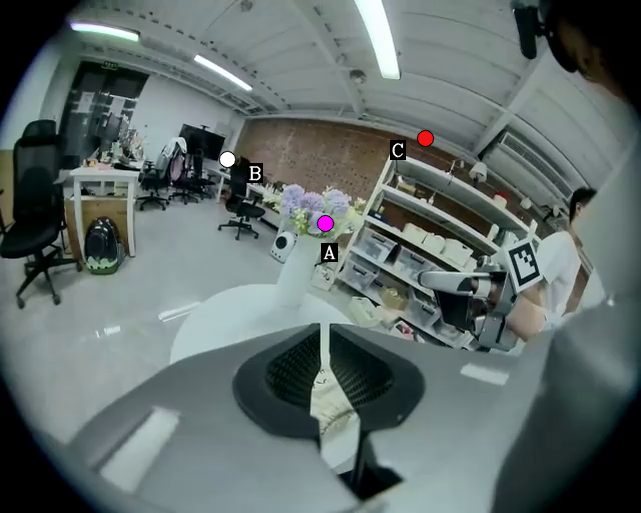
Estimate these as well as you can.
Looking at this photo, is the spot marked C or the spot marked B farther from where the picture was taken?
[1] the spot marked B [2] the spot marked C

1

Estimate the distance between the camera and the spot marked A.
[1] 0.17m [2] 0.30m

2

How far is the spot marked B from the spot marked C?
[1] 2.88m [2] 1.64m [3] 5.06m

3

